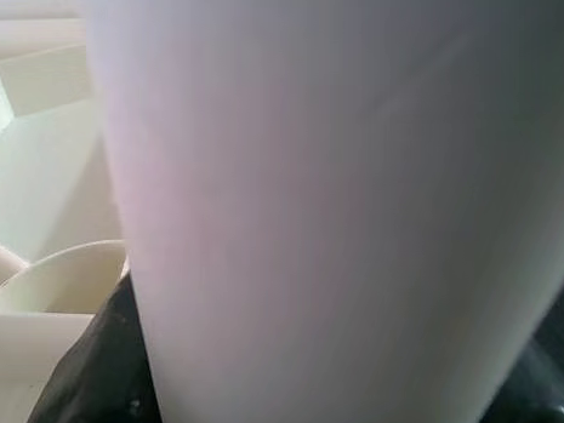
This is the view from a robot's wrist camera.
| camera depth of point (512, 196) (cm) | 5.0 |
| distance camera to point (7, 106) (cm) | 24.2 |
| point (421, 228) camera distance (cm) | 4.9 |
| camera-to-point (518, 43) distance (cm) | 4.2 |
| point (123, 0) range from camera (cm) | 4.6 |
